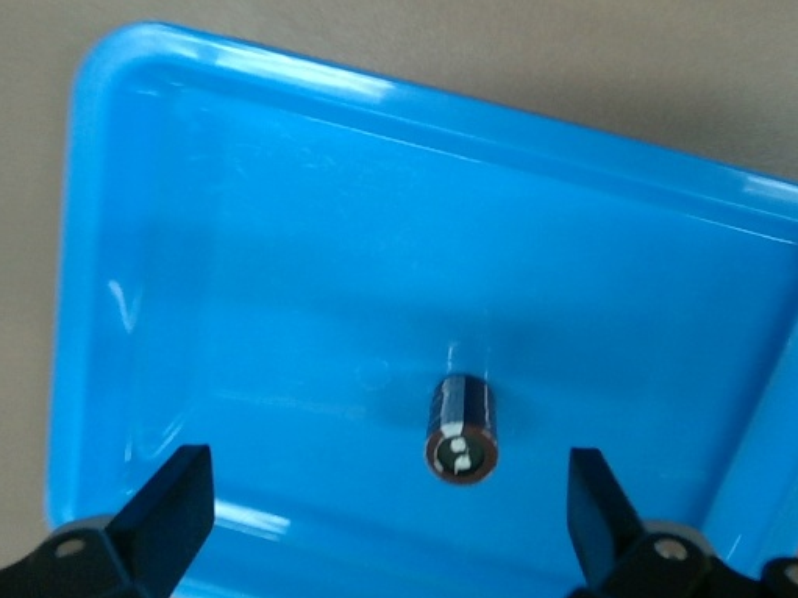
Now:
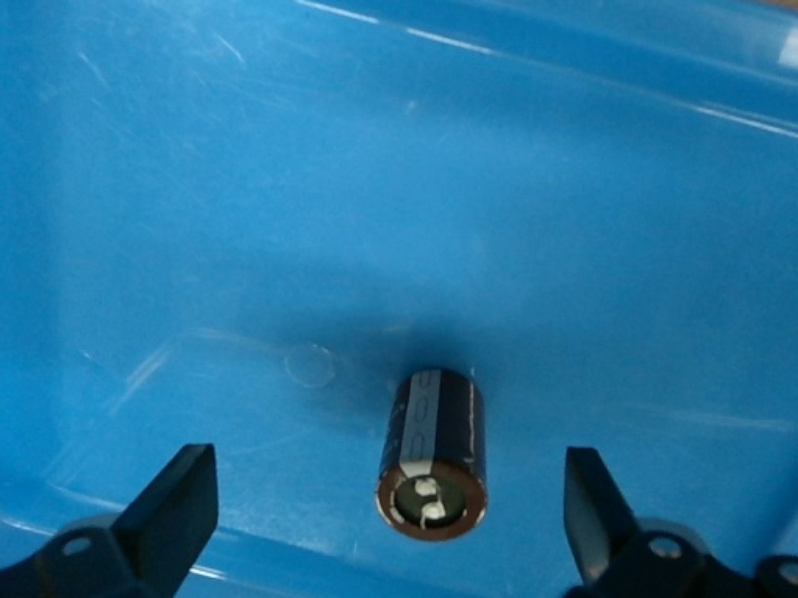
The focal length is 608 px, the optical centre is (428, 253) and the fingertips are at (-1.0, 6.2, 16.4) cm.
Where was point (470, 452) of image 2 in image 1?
[487, 422]
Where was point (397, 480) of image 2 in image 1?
[439, 439]
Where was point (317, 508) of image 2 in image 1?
[373, 483]
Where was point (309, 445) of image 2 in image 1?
[370, 434]
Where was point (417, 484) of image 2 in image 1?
[452, 443]
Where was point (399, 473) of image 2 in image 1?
[440, 435]
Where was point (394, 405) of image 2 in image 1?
[433, 398]
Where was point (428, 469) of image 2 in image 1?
[460, 431]
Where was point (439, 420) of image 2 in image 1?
[465, 403]
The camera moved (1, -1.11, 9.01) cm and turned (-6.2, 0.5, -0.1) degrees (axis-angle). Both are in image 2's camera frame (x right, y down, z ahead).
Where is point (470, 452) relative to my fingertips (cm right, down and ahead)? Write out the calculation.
Match in image 1: (487, 422)
Lens distortion: small
Corrected for the turn = (487, 422) rotated by (6.2, -0.5, 0.1) degrees = (480, 353)
Disparity in y = 353 - 452 = -99 px
Pixels from centre = 353 - 253 = 100 px
Depth = (focal length * move down - pixels from centre * move ahead) / disparity = (608 * (-1.11) - 100 * 9.01) / (-99) = (-674.88 - 901) / (-99) = -1575.88 / (-99) = 15.9 cm
Right of the camera = (x - centre x) * depth / focal length = (470 - 428) * 15.9 / 608 = 1.1 cm
Down from the camera = (y - centre y) * depth / focal length = (452 - 253) * 15.9 / 608 = 5.2 cm
From the fingertips = (right, down, depth) - fingertips = (1.1, 5.2, 15.9) - (-1.0, 6.2, 16.4) = (2.1, -1.0, -0.5) cm
Between the fingers? maybe
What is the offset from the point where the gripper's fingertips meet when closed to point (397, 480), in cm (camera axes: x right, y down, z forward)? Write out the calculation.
Match in image 1: (439, 439)
Lens distortion: small
Corrected for the turn = (439, 439) rotated by (6.2, -0.5, 0.1) degrees = (433, 369)
Disparity in y = 369 - 480 = -111 px
Pixels from centre = 369 - 253 = 116 px
Depth = (focal length * move down - pixels from centre * move ahead) / disparity = (608 * (-1.11) - 116 * 9.01) / (-111) = (-674.88 - 1045.16) / (-111) = -1720.04 / (-111) = 15.5 cm
Right of the camera = (x - centre x) * depth / focal length = (397 - 428) * 15.5 / 608 = -0.8 cm
Down from the camera = (y - centre y) * depth / focal length = (480 - 253) * 15.5 / 608 = 5.8 cm
From the fingertips = (right, down, depth) - fingertips = (-0.8, 5.8, 15.5) - (-1.0, 6.2, 16.4) = (0.2, -0.4, -0.9) cm
Between the fingers? yes
